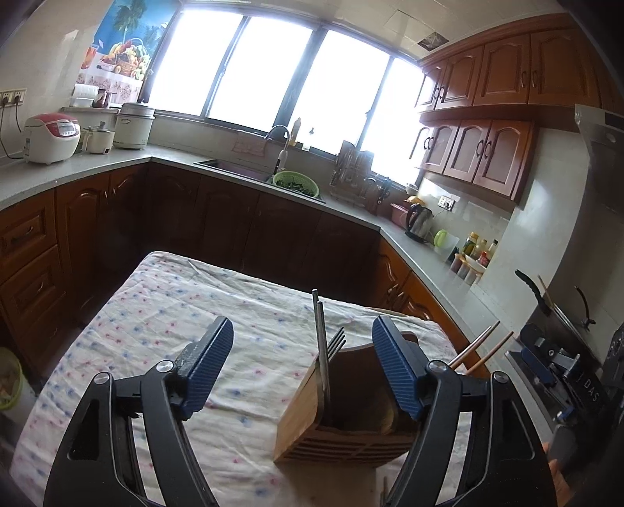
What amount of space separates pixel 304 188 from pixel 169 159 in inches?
34.43

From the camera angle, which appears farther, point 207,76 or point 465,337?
point 207,76

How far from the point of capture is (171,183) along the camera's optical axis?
119.2 cm

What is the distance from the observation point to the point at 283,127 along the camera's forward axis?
5.208 ft

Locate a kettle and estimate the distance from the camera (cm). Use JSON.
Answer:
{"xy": [418, 220], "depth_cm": 140.6}

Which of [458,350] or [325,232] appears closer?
[458,350]

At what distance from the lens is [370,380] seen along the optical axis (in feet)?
0.666

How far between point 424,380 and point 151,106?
5.777ft

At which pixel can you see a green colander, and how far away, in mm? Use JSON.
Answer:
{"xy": [295, 178], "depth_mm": 1570}

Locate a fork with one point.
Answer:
(335,343)

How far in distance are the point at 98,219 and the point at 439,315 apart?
4.873 ft

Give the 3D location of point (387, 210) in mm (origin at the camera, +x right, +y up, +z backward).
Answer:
(671, 347, -1751)

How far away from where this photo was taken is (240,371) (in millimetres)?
304

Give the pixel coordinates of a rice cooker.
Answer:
(51, 136)

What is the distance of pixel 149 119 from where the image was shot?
113.0 centimetres

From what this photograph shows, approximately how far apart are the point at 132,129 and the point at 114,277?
35.62 inches

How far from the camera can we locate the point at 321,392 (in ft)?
0.551

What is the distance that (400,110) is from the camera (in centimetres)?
171.4

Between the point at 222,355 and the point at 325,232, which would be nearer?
the point at 222,355

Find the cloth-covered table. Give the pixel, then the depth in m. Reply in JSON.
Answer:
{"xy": [163, 312], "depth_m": 0.339}

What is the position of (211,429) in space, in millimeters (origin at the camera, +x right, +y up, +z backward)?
(-101, -198, -210)

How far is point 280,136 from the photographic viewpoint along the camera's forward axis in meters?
1.635

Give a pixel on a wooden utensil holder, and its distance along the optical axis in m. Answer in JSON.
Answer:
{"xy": [343, 432], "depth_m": 0.158}
